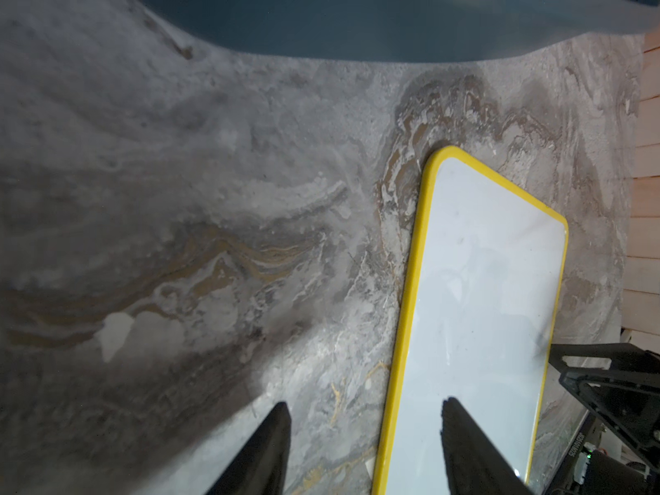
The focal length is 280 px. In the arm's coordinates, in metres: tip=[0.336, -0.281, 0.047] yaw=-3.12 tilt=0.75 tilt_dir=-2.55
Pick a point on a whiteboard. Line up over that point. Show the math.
Whiteboard: at (487, 253)
Going straight down, the gripper lands at: (322, 373)
Error right in the picture ~ 0.128 m
Error up in the picture ~ 0.041 m
Picture right, in the arm's axes = (cos(yaw), sin(yaw)) = (cos(-3.12), sin(-3.12)) = (-1.000, -0.022)
Picture up, in the arm's axes = (-sin(yaw), cos(yaw)) = (0.022, -1.000)
Move = error right * picture right + error up * picture up = 0.128 * (-1.000, -0.022) + 0.041 * (0.022, -1.000) = (-0.127, -0.044) m
Target = tip + move = (0.336, -0.281) + (-0.127, -0.044) = (0.209, -0.325) m
Length of the move = sqrt((-0.127)**2 + (-0.044)**2) = 0.134 m
Lined up before moving (within 0.02 m)? 0.134 >= 0.02, so no
